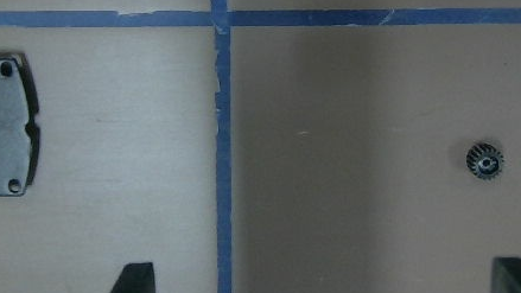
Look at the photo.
sideways alignment to the small dark bearing gear seen at x=483, y=158: Right 0.12 m.
the small dark bearing gear seen at x=483, y=158 along-axis offset from the jaw tips: 0.18 m.
